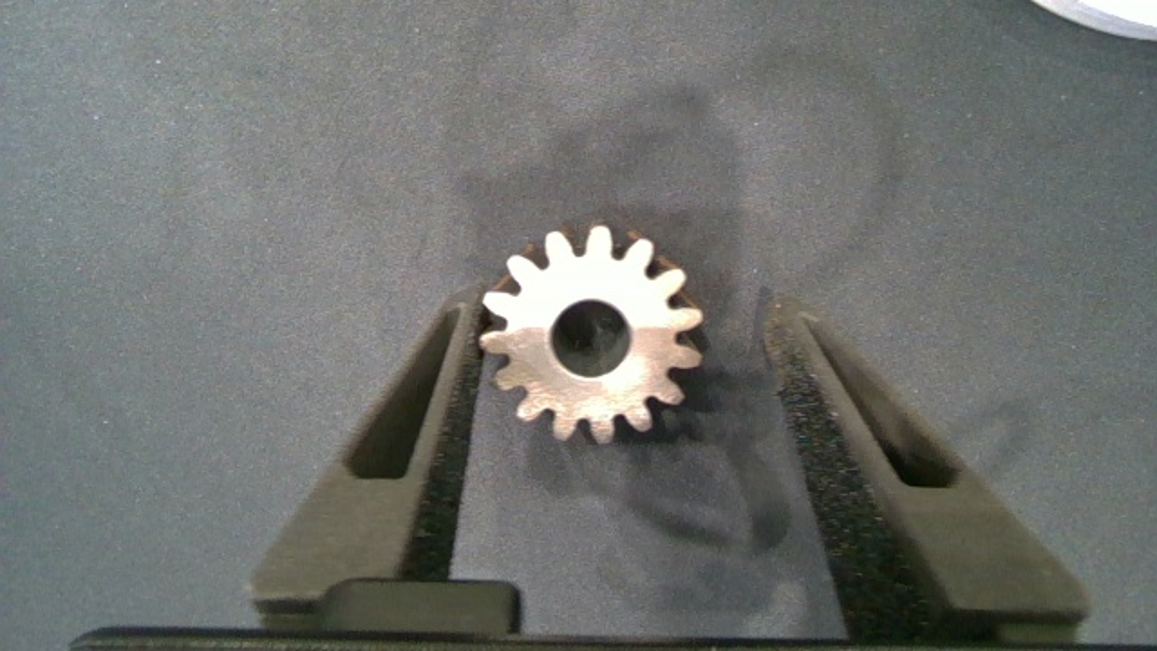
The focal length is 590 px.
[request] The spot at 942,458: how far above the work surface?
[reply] Around 5.6 cm.
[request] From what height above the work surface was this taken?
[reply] Around 13.1 cm.
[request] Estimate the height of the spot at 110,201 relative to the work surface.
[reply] Around 0.0 cm.
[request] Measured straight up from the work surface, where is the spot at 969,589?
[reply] Around 7.5 cm.
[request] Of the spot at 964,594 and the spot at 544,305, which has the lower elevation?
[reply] The spot at 544,305.
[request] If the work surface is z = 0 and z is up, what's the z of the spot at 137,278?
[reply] Around 0.0 cm.
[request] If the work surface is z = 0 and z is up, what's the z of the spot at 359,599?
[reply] Around 7.7 cm.
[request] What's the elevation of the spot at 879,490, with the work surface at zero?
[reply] Around 6.1 cm.
